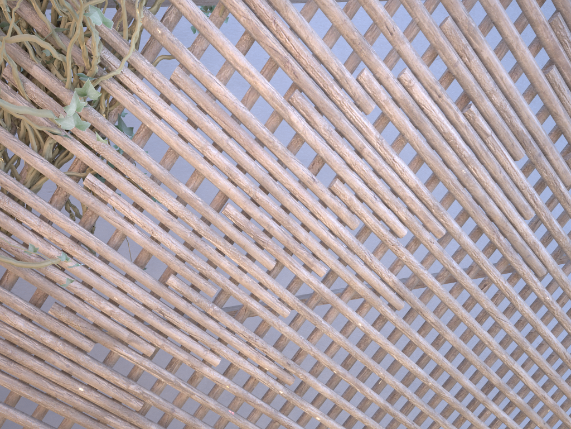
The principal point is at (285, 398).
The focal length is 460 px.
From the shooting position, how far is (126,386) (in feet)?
4.26

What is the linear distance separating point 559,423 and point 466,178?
8.75 ft

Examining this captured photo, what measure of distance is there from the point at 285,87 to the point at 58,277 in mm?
1754

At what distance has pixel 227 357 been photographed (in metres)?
1.35

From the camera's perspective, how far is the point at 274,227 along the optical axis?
1.24 m

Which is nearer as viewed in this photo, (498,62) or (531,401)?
(498,62)

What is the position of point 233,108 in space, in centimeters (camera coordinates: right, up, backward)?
(-13, 70, -111)

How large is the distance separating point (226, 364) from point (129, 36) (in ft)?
6.06

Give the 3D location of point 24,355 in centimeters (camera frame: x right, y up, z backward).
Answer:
(-68, 11, -120)

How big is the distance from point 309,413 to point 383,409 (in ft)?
0.88

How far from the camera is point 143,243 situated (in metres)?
1.17

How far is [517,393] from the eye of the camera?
181cm

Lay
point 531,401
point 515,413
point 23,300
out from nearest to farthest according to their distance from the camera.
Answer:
1. point 23,300
2. point 531,401
3. point 515,413

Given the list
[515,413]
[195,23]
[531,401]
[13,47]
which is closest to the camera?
[13,47]

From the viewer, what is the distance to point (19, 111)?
927 mm

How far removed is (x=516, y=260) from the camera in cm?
149

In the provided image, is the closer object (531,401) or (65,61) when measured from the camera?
(65,61)

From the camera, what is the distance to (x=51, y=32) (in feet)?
3.13

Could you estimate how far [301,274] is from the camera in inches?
51.7

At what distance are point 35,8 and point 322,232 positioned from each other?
78 cm

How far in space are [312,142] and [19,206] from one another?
2.41 ft

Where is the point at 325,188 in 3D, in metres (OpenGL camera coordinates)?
(0.11, 0.57, -1.25)

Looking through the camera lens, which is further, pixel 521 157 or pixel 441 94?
pixel 521 157
